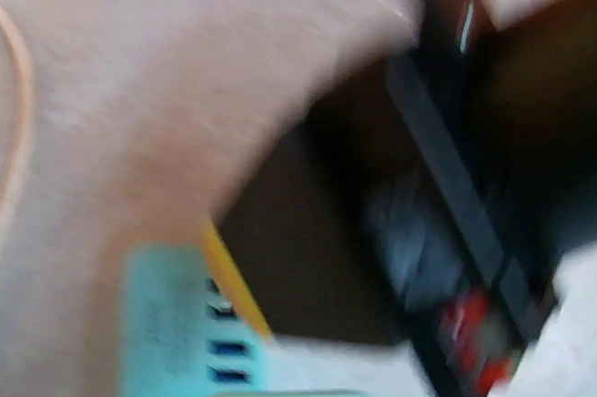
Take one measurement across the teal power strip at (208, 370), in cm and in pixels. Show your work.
Real span ≈ 4.8 cm
Endpoints: (121, 369), (265, 372)
Span in the image = √((265 − 121)² + (372 − 369)²) = 144 px
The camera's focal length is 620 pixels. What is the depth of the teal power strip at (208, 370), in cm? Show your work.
Distance from the camera = focal length × real span ÷ span in the image = 620 × 4.8 ÷ 144 = 20.7 cm
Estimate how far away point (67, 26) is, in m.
0.28
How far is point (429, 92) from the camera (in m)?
0.10
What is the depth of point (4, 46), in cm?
27.4
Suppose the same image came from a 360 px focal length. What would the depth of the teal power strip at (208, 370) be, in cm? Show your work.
Distance from the camera = focal length × real span ÷ span in the image = 360 × 4.8 ÷ 144 = 12.0 cm
